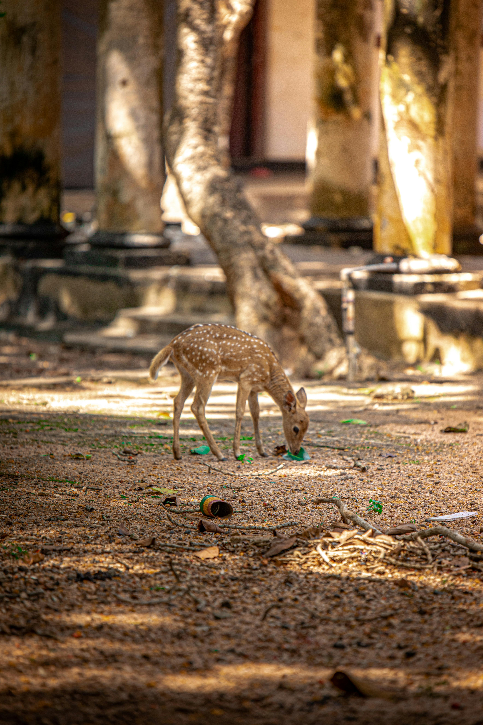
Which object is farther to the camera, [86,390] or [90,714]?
[86,390]

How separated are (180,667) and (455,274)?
11.5 m

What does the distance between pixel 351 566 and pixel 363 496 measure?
64.2 inches

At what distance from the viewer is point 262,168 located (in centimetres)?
3550

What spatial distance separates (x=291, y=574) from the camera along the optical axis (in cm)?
680

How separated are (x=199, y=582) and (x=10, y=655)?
130cm

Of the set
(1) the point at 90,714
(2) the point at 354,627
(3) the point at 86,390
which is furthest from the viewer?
(3) the point at 86,390

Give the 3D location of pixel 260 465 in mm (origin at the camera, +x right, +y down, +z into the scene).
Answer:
(115, 623, 9930)

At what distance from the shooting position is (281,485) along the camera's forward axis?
29.5 ft

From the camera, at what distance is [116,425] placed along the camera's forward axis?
37.6ft

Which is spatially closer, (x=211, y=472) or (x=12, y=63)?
(x=211, y=472)

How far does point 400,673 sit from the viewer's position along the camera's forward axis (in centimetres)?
536

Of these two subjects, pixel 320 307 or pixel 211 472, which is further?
pixel 320 307

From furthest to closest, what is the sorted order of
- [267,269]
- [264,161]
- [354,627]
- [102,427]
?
[264,161]
[267,269]
[102,427]
[354,627]

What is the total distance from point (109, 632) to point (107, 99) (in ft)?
51.9

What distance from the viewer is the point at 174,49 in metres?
34.6

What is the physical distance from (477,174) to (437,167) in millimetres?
10624

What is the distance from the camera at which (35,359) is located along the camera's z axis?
1834 centimetres

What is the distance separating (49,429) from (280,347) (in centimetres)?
614

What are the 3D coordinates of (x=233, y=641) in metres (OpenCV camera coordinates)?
(-0.03, 0.98, 5.72)

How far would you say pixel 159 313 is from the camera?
66.4ft

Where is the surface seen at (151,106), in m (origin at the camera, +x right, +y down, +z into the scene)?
(-1.16, -3.28, 20.97)

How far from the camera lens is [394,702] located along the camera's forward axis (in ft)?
16.6
